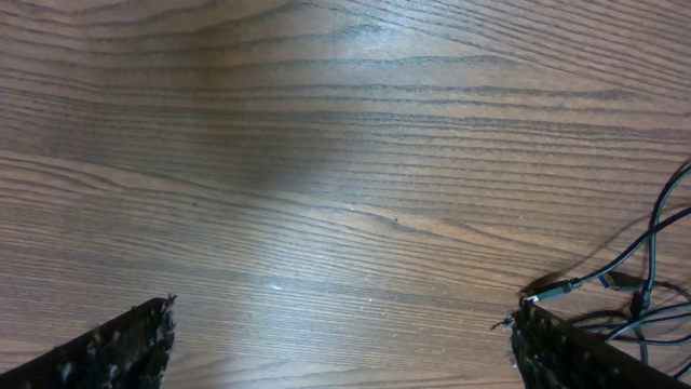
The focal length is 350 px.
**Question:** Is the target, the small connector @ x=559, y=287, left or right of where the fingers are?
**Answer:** Right for the small connector @ x=559, y=287.

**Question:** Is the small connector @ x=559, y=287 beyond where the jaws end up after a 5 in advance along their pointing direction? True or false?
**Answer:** True.

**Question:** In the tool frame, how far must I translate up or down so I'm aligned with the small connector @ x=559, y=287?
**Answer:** Go 5.4 in down.

